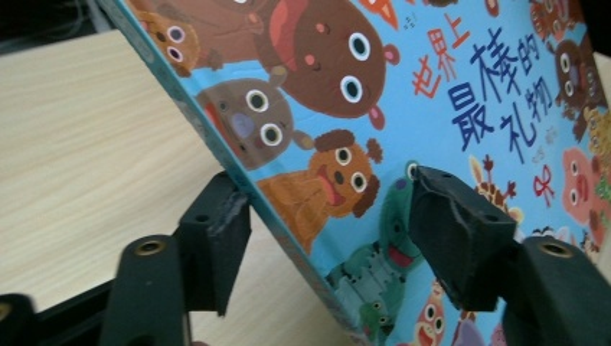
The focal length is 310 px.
1. How far does the camera sit from the surface at <179, 43>? Round it. Reply in plain English.
By my estimate, the surface at <179, 43> is 8 cm from the camera.
2. Depth check: is the surface at <255, 130> in front of the surface at <506, 97> from the camera's point of view?
yep
3. Depth estimate for the book at <346, 87>, please. Round it. Reply in plain English.
By my estimate, the book at <346, 87> is 10 cm from the camera.
